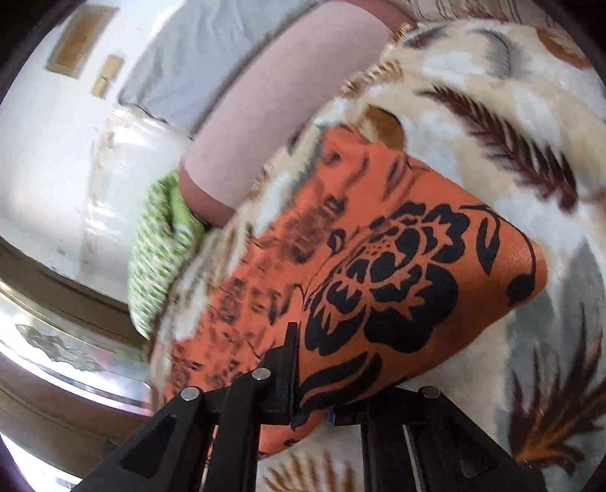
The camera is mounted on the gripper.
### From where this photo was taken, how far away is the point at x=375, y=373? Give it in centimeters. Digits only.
6.1

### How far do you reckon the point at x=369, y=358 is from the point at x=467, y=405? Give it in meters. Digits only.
0.083

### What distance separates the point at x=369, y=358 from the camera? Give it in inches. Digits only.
2.5

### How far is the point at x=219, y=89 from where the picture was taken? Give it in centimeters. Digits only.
46.2

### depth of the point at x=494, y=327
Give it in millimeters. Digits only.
90

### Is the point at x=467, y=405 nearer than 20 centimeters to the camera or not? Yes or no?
Yes

